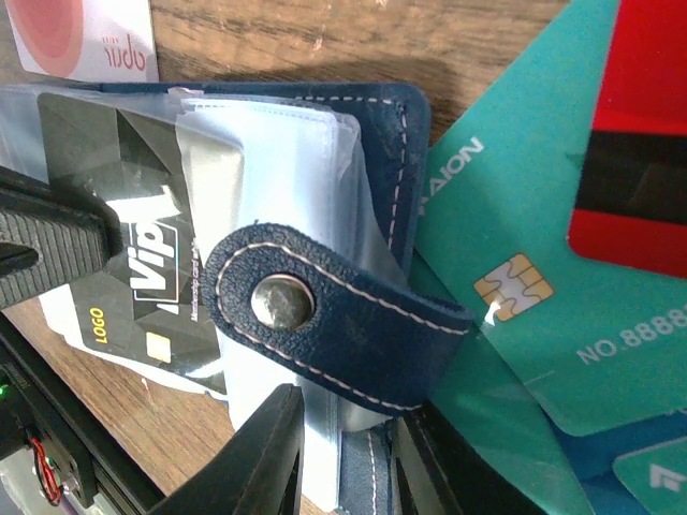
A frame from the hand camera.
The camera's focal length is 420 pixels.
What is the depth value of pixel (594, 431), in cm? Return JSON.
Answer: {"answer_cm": 7.0}
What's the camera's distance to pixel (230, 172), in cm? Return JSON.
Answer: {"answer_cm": 8.4}
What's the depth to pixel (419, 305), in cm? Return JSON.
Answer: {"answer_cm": 6.2}
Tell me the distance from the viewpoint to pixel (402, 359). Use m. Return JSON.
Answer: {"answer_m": 0.065}
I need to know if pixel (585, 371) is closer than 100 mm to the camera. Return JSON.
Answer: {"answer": true}
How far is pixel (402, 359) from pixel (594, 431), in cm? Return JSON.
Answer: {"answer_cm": 3.6}
